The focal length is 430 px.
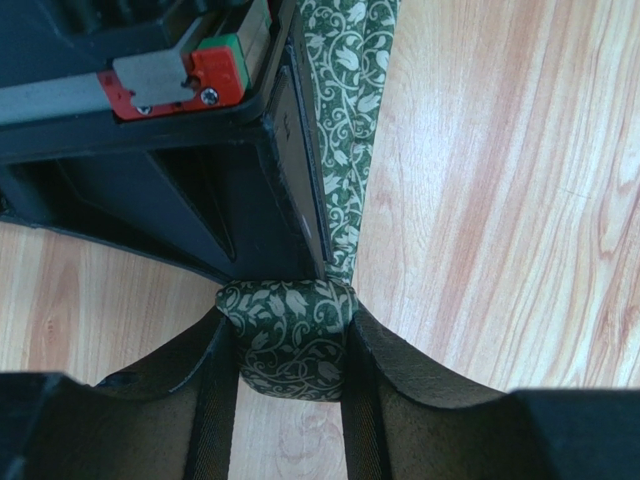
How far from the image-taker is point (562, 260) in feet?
0.529

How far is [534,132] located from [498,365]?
3.35 inches

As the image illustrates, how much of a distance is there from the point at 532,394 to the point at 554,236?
0.468 ft

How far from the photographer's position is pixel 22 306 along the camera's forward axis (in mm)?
146

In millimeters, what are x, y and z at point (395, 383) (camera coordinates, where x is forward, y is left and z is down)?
(73, -12, 24)

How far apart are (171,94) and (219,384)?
6.0 cm

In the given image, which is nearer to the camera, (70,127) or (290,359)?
(70,127)

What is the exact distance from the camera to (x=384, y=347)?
0.094 metres

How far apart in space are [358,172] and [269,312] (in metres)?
0.058

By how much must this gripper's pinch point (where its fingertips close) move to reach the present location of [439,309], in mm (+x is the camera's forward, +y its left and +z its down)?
(11, -53, 5)

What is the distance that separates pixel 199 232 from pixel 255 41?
0.174 feet

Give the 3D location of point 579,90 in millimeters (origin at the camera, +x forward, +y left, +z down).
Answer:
(155, -90, -52)

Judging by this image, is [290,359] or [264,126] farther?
[290,359]

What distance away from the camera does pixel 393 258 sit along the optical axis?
0.156 metres

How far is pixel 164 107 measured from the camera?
6.3 cm

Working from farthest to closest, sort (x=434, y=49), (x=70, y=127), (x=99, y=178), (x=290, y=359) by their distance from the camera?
(x=434, y=49)
(x=290, y=359)
(x=99, y=178)
(x=70, y=127)

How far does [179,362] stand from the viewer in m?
0.082

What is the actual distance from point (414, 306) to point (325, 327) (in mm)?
52

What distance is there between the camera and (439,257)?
15.7 centimetres

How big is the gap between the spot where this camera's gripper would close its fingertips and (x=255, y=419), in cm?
5.0

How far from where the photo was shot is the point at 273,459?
160 millimetres

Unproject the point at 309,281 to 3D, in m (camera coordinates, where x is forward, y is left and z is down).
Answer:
(0.123, 0.003, 0.012)

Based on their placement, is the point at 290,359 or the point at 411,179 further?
the point at 411,179

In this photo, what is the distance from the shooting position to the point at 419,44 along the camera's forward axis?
149 millimetres

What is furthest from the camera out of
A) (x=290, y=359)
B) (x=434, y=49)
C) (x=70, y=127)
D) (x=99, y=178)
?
(x=434, y=49)

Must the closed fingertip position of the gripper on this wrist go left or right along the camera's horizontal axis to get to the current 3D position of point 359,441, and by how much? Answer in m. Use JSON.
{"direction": "right", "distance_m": 0.019}

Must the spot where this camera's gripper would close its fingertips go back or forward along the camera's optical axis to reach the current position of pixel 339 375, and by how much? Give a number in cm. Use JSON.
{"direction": "back", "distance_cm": 2.7}
